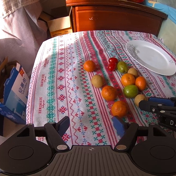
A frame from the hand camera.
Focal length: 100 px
Q1. camera to the surface at (54, 10) distance pls
A1. Its depth is about 58.3 cm.

Q2. camera to the surface at (86, 90) distance pls
A2. Roughly 22.1 cm.

Q3. Give the depth of the patterned cloth at (67, 81) relative to the camera.
A3. The depth is 23.5 cm.

Q4. I need the actual distance from the open blue-and-white carton at (16, 86) to the patterned cloth at (67, 81), not the on-screen one.
A4. That's roughly 33.0 cm.

Q5. Determine the distance from the surface at (28, 118) to the white plate at (152, 59).
A5. Approximately 39.7 cm.

